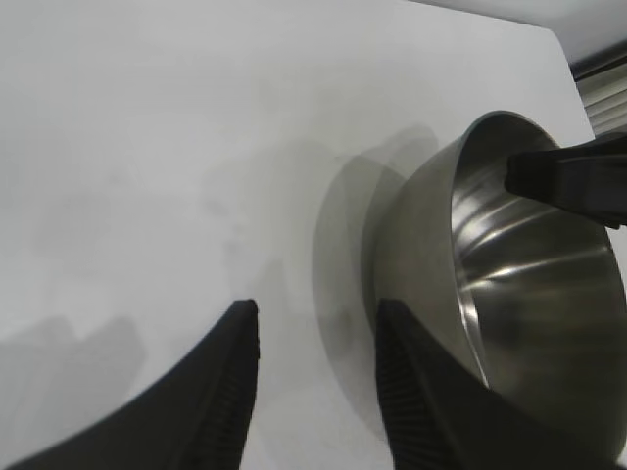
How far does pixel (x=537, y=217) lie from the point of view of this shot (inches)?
~13.0 in.
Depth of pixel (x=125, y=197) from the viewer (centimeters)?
~23.1 cm.
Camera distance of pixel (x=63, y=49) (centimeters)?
~23.3 cm.
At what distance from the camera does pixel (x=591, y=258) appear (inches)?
~12.6 in.
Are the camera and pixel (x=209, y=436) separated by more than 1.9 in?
Yes.
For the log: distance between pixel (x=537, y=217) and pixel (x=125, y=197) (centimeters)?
~25.0 cm.
